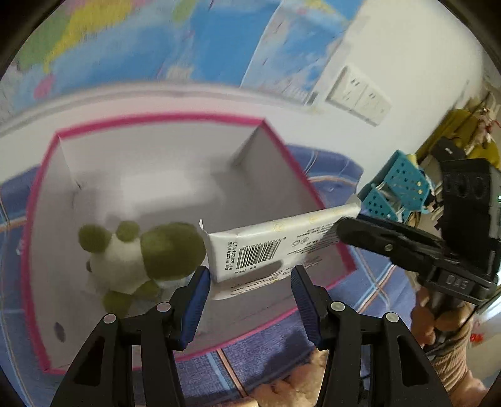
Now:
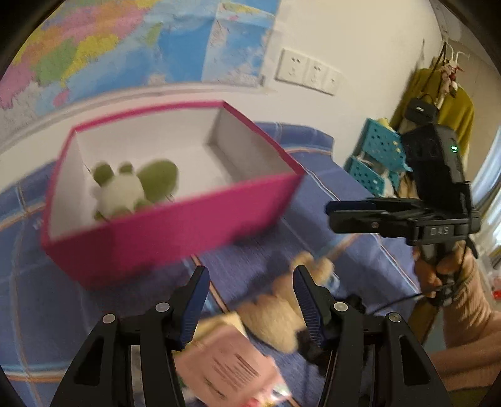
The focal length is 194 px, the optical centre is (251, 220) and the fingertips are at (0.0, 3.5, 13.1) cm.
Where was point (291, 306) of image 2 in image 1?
[306, 398]
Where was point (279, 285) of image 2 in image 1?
[299, 379]
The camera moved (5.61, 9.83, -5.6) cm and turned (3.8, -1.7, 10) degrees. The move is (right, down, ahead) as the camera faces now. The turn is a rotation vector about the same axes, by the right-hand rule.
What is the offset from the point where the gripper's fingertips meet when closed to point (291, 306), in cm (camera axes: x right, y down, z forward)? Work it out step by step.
In image 1: (306, 398)
Lens distortion: too large to triangulate
Estimated depth ≈ 17.4 cm
Right of the camera ≈ 4.0 cm
Down from the camera ≈ 8.6 cm
From the fingertips = (right, down, depth) − fingertips = (4.0, 8.6, 17.4) − (0.0, 3.5, 13.1) = (4.0, 5.1, 4.3) cm
Between the fingers? no
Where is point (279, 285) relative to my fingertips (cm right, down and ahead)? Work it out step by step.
In image 1: (299, 379)
Lens distortion: too large to triangulate
Estimated depth ≈ 19.5 cm
Right of the camera ≈ 3.0 cm
Down from the camera ≈ 6.9 cm
From the fingertips = (right, down, depth) − fingertips = (3.0, 6.9, 19.5) − (0.0, 3.5, 13.1) = (3.0, 3.4, 6.4) cm
Between the fingers? no
